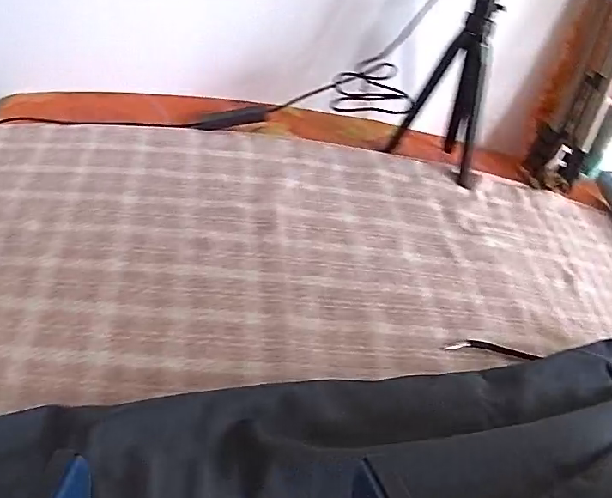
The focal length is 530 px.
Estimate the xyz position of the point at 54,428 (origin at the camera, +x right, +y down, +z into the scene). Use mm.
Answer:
(-129, 91, 240)

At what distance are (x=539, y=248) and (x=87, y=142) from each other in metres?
0.446

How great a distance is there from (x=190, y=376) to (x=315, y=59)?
399 millimetres

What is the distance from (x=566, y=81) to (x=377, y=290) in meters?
0.401

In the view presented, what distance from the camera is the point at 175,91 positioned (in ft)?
1.861

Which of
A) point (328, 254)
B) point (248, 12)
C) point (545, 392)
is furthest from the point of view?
point (248, 12)

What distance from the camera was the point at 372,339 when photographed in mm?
346

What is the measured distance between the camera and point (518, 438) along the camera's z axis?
0.309 meters

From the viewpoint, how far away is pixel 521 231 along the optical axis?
511mm

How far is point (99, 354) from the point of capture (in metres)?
0.290

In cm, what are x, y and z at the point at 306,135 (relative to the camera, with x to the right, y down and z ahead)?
(0.2, -11.8, 54.2)

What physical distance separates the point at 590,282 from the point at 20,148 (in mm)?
567

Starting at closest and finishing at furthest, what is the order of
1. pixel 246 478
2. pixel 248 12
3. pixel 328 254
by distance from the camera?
pixel 246 478 < pixel 328 254 < pixel 248 12

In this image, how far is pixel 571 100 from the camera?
56.6 centimetres

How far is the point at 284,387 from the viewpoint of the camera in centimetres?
29.6

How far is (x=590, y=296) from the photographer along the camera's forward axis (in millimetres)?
468

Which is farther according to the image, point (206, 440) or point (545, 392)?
point (545, 392)

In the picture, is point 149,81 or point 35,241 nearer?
point 35,241

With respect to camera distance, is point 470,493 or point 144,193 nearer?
point 470,493

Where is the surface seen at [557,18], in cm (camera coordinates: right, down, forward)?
(30.4, -27.6, 53.5)

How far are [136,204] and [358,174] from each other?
0.689 feet

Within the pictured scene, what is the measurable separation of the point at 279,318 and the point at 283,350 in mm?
26

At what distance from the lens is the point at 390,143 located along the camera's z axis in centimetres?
55.8
